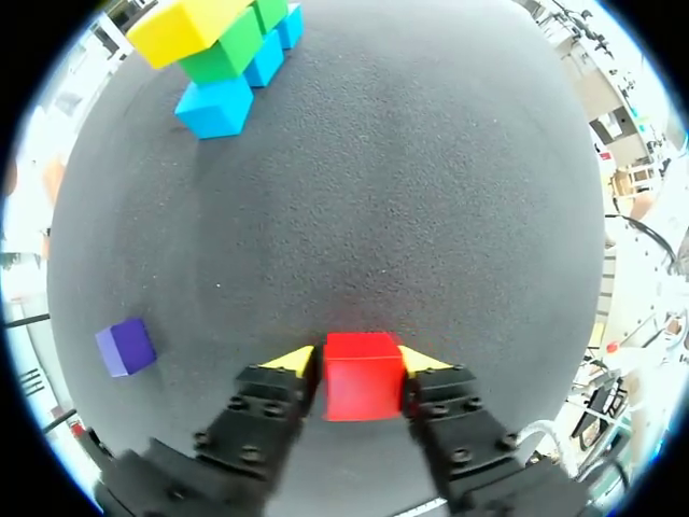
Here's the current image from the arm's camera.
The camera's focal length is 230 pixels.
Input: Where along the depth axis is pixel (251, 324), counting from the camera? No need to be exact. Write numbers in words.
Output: ten centimetres
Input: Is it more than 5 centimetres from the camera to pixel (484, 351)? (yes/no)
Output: yes
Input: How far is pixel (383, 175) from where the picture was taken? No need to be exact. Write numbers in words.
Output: eleven centimetres
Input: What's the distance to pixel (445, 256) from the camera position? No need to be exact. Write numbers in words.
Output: eleven centimetres
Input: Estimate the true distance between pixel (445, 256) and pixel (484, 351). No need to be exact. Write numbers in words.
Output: six centimetres
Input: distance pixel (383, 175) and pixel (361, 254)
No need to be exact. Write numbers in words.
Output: four centimetres
